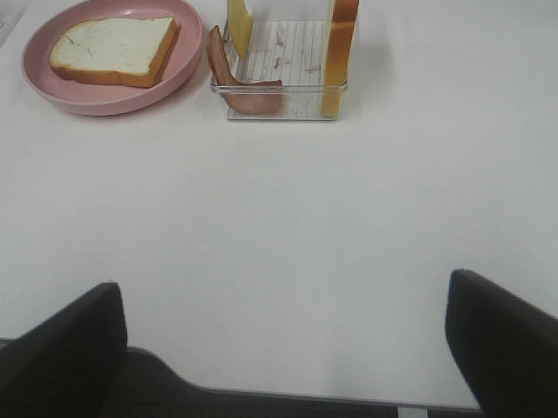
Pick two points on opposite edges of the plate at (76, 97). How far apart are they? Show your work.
Actual size ≈ 19.5 cm
Opposite edges: (22, 57), (200, 57)
Size in the image = 200 - 22 = 178 px
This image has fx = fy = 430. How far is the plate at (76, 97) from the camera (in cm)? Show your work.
Depth = focal length × actual size / size in the image = 430 × 19.5 / 178 = 47.1 cm
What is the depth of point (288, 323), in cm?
32.9
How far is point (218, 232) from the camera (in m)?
0.377
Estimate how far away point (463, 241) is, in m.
0.356
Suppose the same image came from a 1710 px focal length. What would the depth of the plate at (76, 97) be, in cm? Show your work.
Depth = focal length × actual size / size in the image = 1710 × 19.5 / 178 = 187.3 cm
